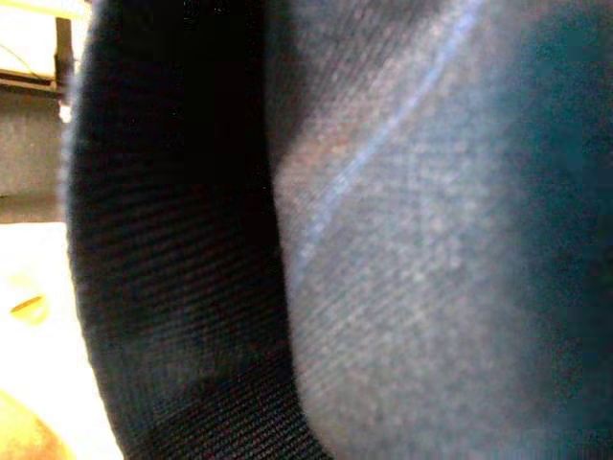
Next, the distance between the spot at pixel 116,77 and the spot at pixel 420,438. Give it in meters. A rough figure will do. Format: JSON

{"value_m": 0.08}

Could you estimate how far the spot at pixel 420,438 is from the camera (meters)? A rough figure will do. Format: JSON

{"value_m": 0.07}

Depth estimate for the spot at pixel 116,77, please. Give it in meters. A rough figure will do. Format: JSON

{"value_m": 0.06}

